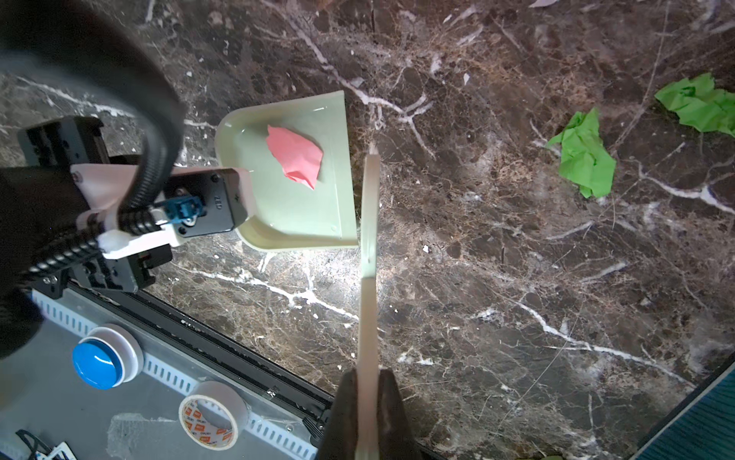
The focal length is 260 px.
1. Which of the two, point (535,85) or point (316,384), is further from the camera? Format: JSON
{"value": "point (316,384)"}
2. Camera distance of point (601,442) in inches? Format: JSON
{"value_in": 12.0}
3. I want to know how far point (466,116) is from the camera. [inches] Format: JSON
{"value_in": 9.7}
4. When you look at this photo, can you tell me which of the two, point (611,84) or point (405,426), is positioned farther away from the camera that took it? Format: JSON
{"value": "point (611,84)"}
